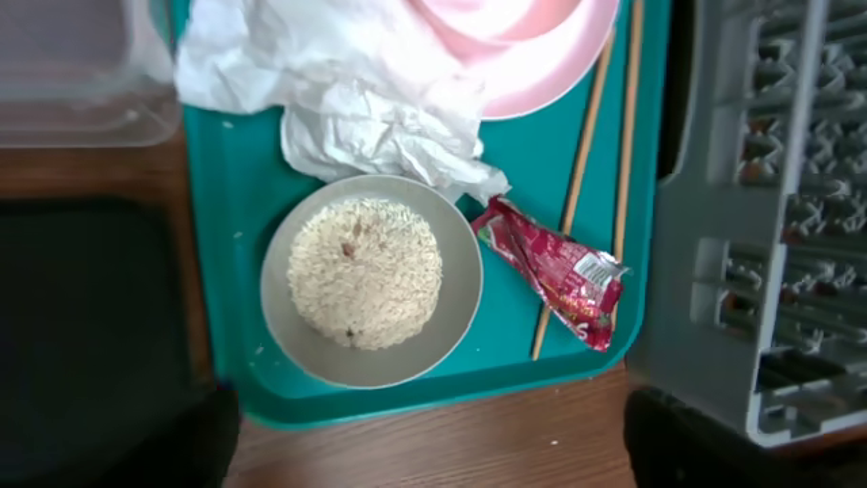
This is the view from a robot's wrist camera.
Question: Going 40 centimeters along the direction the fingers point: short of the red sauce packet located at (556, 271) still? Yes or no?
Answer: No

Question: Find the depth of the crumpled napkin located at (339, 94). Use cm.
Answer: Roughly 20.5 centimeters

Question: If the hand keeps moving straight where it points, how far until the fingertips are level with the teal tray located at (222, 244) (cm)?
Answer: Roughly 15.1 centimeters

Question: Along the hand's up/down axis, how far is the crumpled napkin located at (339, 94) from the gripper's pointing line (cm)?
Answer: Up by 4.5 centimeters

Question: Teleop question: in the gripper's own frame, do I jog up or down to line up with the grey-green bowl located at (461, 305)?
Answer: Down

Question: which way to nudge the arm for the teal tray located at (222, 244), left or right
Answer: Left

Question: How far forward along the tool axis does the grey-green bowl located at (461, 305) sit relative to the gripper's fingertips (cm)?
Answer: Roughly 15.5 centimeters

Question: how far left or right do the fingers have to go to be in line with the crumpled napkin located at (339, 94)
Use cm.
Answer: Left by 4.4 centimeters

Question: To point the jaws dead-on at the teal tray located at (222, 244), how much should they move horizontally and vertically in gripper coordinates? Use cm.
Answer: Left by 11.9 centimeters; down by 3.6 centimeters

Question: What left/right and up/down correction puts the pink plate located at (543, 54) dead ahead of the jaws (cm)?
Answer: Right by 7.0 centimeters; up by 5.8 centimeters

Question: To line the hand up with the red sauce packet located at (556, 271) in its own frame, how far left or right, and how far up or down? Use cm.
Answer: Right by 8.3 centimeters; down by 7.6 centimeters

